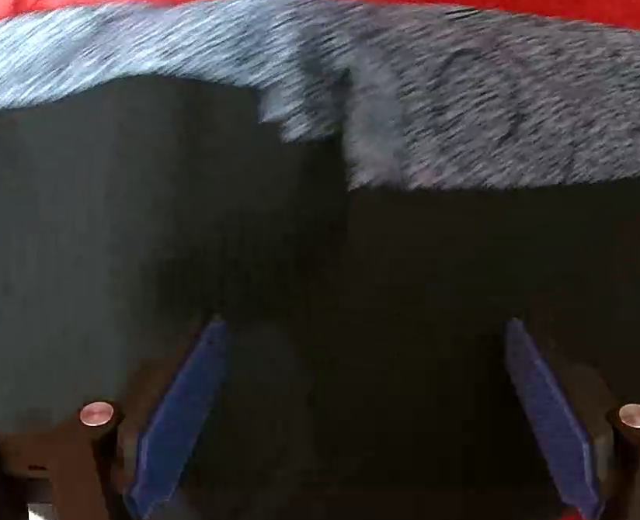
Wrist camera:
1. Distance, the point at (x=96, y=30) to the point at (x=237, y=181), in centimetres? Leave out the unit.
8.0
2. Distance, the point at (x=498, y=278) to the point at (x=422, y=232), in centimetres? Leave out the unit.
2.5
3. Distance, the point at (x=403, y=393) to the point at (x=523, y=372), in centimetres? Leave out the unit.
3.5
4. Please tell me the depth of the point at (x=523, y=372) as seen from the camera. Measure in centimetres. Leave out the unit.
10.3
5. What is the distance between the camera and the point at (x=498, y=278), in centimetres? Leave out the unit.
12.6
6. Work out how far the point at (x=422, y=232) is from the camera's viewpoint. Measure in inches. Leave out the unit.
5.0
